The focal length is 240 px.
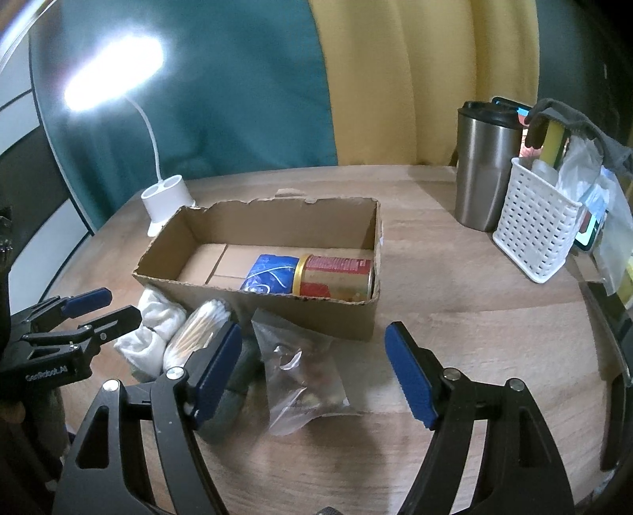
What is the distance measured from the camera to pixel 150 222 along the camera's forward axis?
427 millimetres

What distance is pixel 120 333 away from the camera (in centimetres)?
12.9

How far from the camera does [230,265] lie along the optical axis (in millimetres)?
295

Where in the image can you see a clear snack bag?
(301, 380)

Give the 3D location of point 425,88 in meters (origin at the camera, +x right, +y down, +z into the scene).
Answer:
(0.196, -0.302, 0.320)

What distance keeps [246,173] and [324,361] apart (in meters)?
0.470

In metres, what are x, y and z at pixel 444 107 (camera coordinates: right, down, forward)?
(0.248, -0.290, 0.349)

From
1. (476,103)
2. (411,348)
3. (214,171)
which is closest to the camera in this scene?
(411,348)

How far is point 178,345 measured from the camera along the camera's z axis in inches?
6.54

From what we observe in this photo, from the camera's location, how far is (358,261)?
19.5 centimetres

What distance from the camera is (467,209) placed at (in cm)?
27.3

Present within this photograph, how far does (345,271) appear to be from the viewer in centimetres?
18.7

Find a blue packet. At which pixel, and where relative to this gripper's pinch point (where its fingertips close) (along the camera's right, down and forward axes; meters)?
[268,273], offset (-0.047, -0.022, 0.118)

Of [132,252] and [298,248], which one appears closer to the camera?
[298,248]

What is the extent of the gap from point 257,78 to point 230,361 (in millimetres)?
461

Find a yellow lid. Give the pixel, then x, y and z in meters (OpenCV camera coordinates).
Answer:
(299, 275), at (-0.012, 0.013, 0.191)

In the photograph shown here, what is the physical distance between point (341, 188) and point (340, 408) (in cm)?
34.7

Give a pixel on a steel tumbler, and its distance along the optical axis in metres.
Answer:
(487, 169), 0.219 metres

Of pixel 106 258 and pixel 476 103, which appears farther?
pixel 106 258

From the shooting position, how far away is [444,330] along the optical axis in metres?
0.194

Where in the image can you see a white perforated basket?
(534, 233)

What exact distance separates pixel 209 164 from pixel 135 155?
0.808 feet

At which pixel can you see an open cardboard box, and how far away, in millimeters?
(276,300), 174 millimeters
